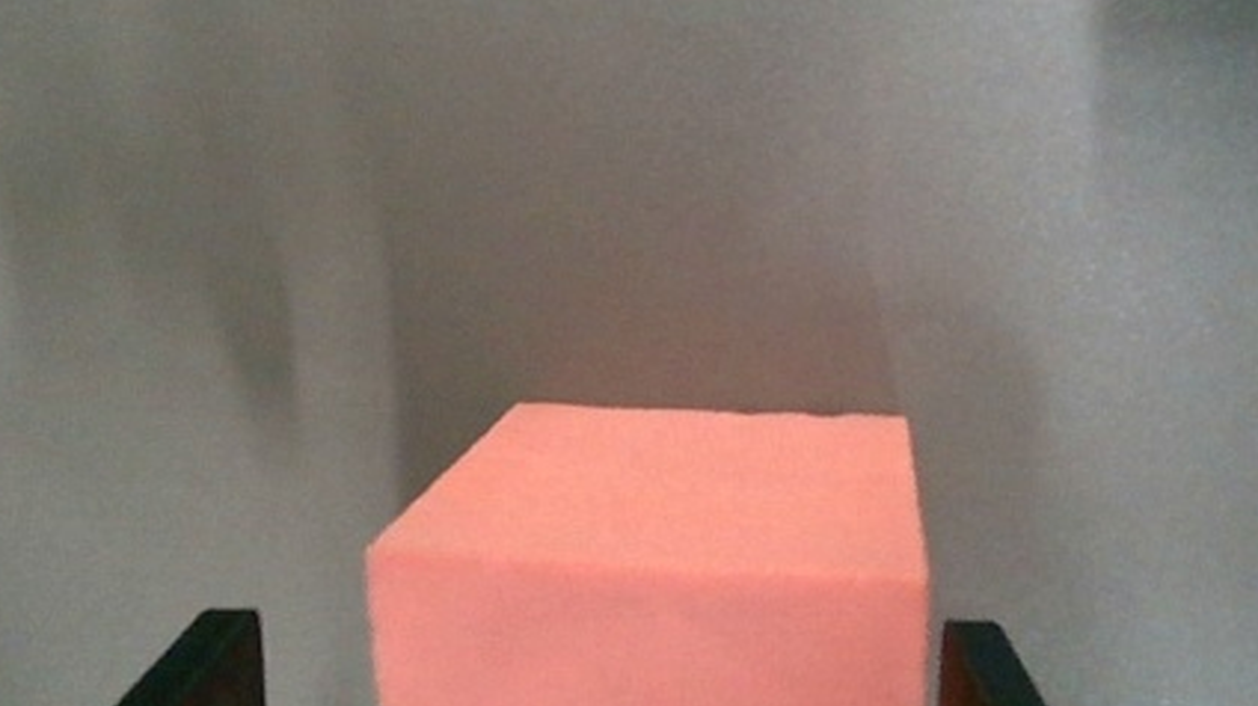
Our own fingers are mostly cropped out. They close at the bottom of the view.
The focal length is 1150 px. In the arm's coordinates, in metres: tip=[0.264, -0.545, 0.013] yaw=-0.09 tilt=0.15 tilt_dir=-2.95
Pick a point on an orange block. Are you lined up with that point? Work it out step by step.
Orange block: pixel (654, 662)
Going straight down, the gripper lands at: (604, 678)
Error right in the image: about 0.014 m
Error up in the image: about 0.022 m
Image right, in the arm's axes = (cos(yaw), sin(yaw)) = (cos(-0.09), sin(-0.09)) = (0.996, -0.090)
Image up, in the arm's axes = (-sin(yaw), cos(yaw)) = (0.090, 0.996)
Move = error right * image right + error up * image up = 0.014 * (0.996, -0.090) + 0.022 * (0.090, 0.996) = (0.016, 0.021) m
Goal = tip + move = (0.264, -0.545) + (0.016, 0.021) = (0.280, -0.524) m
Distance to move = sqrt(0.016^2 + 0.021^2) = 0.026 m
Lined up (within 0.02 m)? 0.026 >= 0.02, so no
